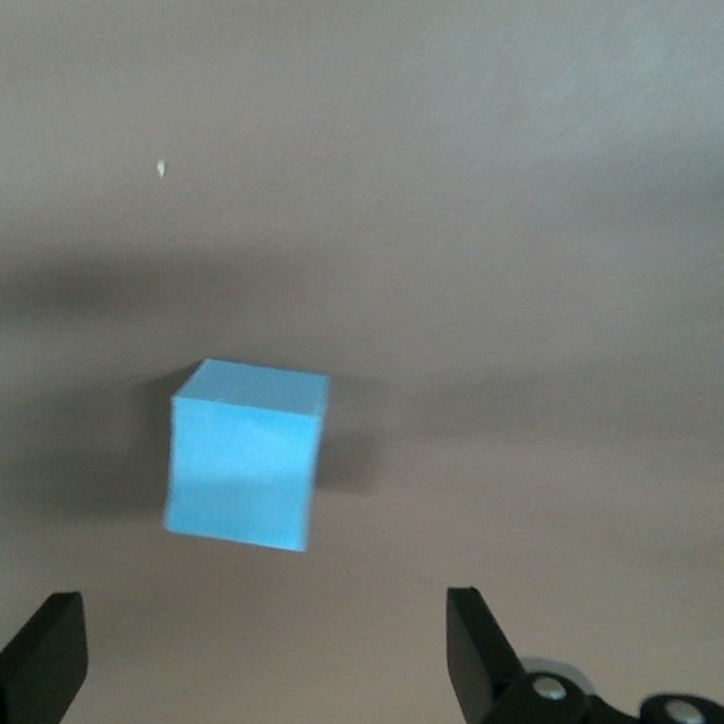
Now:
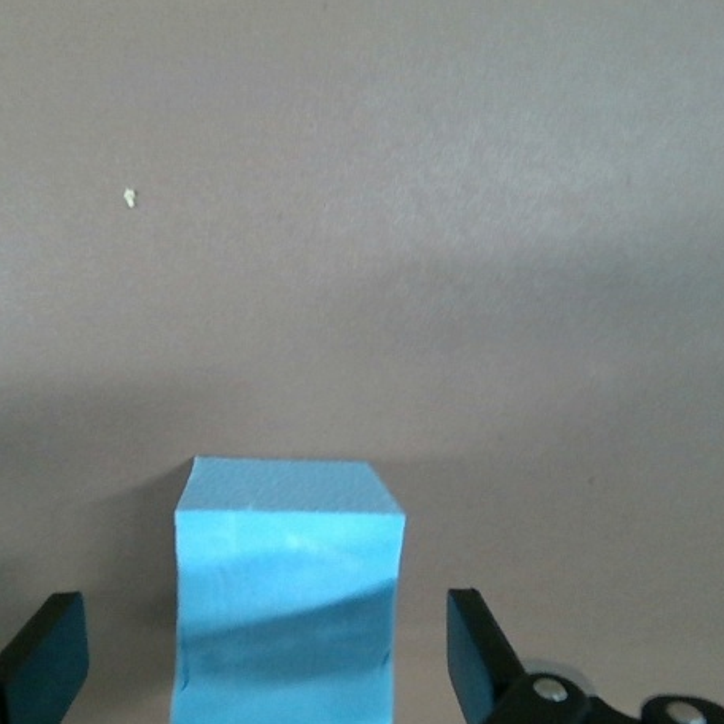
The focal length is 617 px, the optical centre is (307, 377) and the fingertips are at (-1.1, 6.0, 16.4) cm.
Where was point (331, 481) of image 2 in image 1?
[290, 387]
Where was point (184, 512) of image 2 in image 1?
[177, 396]
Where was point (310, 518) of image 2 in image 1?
[260, 412]
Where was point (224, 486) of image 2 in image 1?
[216, 382]
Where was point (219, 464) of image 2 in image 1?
[222, 365]
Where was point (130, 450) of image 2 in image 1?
[161, 349]
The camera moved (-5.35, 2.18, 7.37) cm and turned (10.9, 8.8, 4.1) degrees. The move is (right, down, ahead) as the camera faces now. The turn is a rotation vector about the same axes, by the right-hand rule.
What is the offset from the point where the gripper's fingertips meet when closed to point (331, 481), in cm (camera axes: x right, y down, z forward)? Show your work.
Match in image 1: (290, 387)
Lens distortion: small
Without the rotation = (290, 387) rotated by (-10.9, -8.8, -4.1) degrees = (197, 512)
Shift in x = 197 - 331 = -134 px
Pixels from centre = 197 - 307 = -110 px
Depth = (focal length * move right - pixels from centre * move ahead) / shift = (617 * (-5.35) - (-110) * 7.37) / (-134) = (-3300.95 - (-810.7)) / (-134) = -2490.25 / (-134) = 18.6 cm
Right of the camera = (x - centre x) * depth / focal length = (331 - 307) * 18.6 / 617 = 0.7 cm
Down from the camera = (y - centre y) * depth / focal length = (481 - 377) * 18.6 / 617 = 3.1 cm
From the fingertips = (right, down, depth) - fingertips = (0.7, 3.1, 18.6) - (-1.1, 6.0, 16.4) = (1.8, -2.9, 2.2) cm
Is that point where the fingertips would close? no
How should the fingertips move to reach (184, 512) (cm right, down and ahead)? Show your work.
Match in image 1: (177, 396)
Lens distortion: small
Without the rotation = (177, 396) rotated by (-10.9, -8.8, -4.1) degrees = (75, 533)
Shift in x = 75 - 184 = -109 px
Pixels from centre = 75 - 307 = -232 px
Depth = (focal length * move right - pixels from centre * move ahead) / shift = (617 * (-5.35) - (-232) * 7.37) / (-109) = (-3300.95 - (-1709.84)) / (-109) = -1591.11 / (-109) = 14.6 cm
Right of the camera = (x - centre x) * depth / focal length = (184 - 307) * 14.6 / 617 = -2.9 cm
Down from the camera = (y - centre y) * depth / focal length = (512 - 377) * 14.6 / 617 = 3.2 cm
From the fingertips = (right, down, depth) - fingertips = (-2.9, 3.2, 14.6) - (-1.1, 6.0, 16.4) = (-1.8, -2.8, -1.8) cm
Is that point where the fingertips would close? no
